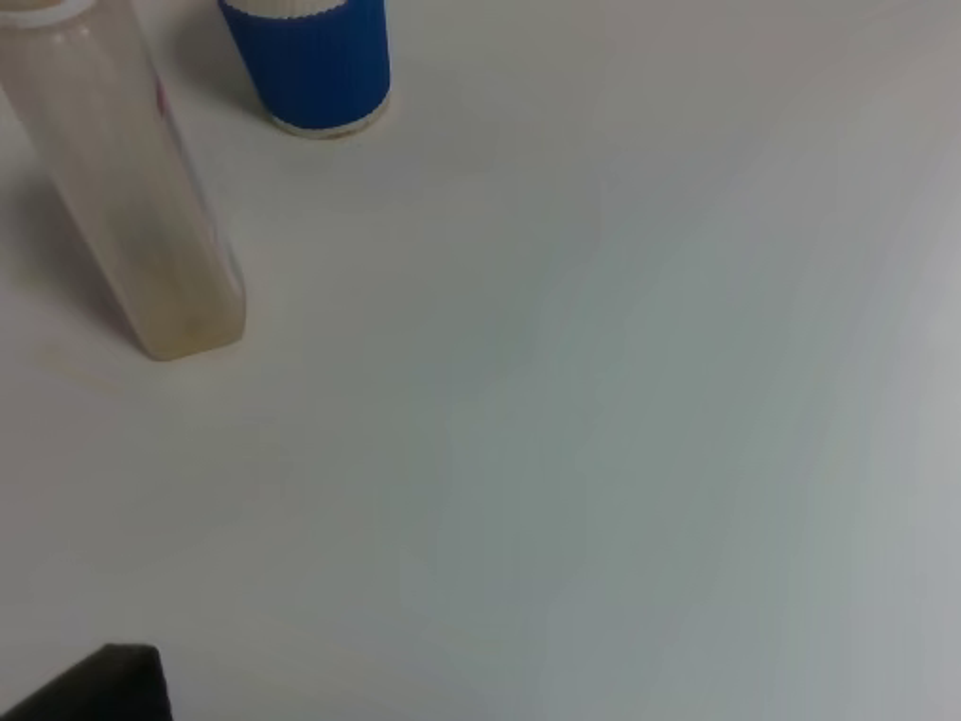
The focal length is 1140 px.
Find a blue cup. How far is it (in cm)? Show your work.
Pixel: (313, 61)
Edge pixels: (246, 68), (388, 68)
Size in pixels = 388 − 246 = 142 px
Actual size ≈ 5.8 cm
Depth = focal length × actual size ÷ size in pixels = 1140 × 5.8 ÷ 142 = 46.6 cm
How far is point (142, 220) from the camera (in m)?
0.366
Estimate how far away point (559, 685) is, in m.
0.354
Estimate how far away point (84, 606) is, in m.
0.370
